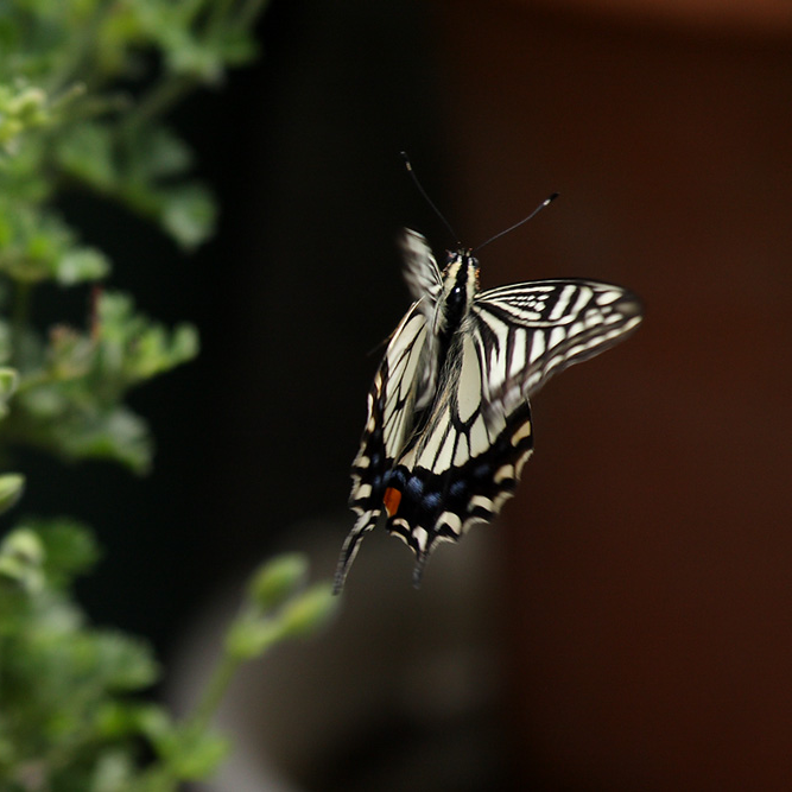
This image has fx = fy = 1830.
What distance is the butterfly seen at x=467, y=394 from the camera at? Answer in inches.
13.9 inches
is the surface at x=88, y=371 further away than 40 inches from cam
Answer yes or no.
no
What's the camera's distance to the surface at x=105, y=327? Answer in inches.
15.7 inches
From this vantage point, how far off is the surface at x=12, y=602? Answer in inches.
16.2 inches
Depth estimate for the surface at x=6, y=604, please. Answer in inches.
16.2 inches
